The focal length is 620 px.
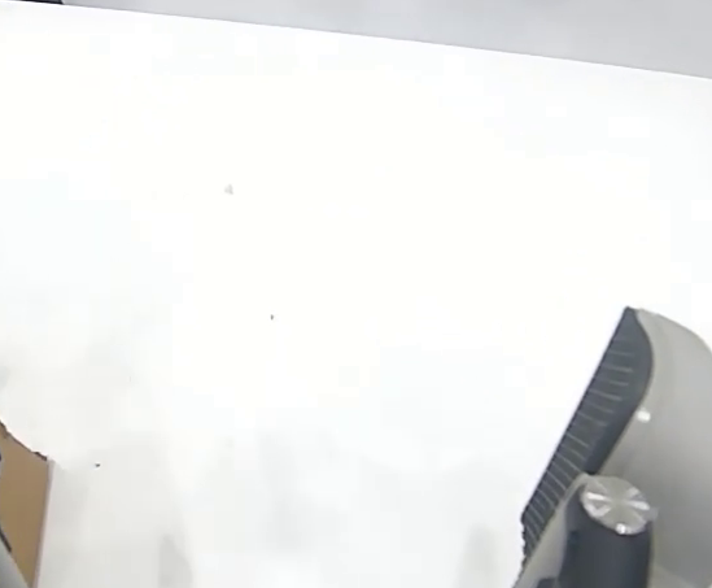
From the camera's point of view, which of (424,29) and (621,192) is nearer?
(621,192)

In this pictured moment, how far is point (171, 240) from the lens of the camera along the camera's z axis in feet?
1.180

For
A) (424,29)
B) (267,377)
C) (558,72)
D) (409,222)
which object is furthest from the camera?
(424,29)

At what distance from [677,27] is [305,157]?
1581 millimetres

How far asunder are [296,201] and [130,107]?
0.177 m

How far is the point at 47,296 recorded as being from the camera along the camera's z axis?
1.104ft

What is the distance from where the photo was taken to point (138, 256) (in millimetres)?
353

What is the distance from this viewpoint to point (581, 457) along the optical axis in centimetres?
8.9

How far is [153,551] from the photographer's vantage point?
0.243 metres

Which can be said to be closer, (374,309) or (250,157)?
(374,309)

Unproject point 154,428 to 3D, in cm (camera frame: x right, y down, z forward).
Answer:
(-8.9, 6.2, 28.0)

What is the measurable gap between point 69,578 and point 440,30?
5.635 ft

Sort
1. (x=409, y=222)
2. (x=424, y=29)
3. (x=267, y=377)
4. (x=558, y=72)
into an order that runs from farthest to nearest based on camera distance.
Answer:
(x=424, y=29)
(x=558, y=72)
(x=409, y=222)
(x=267, y=377)

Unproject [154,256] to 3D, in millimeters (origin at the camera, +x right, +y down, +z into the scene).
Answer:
(-111, -23, 352)

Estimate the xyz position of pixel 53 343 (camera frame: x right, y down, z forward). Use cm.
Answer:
(-15.7, 2.6, 31.4)

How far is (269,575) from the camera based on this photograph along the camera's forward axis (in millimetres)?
237

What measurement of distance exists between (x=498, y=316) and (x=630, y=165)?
0.427 feet

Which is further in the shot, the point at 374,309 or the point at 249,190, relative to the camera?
the point at 249,190

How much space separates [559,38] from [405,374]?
158.2 cm

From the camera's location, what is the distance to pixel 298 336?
311 millimetres

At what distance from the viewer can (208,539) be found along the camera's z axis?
246 millimetres

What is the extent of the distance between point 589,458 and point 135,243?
0.321 m

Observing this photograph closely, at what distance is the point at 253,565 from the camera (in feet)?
0.786
